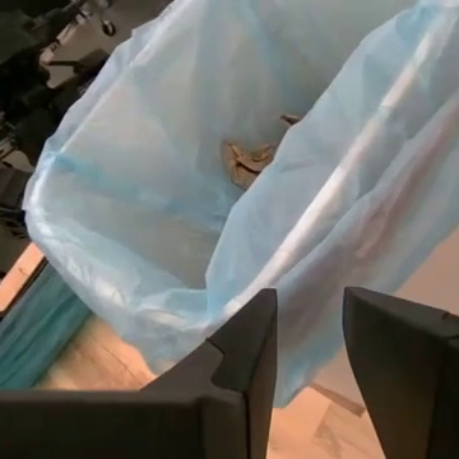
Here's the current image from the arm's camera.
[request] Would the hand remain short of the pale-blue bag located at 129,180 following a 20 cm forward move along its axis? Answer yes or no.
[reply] No.
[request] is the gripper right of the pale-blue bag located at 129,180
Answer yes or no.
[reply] Yes.
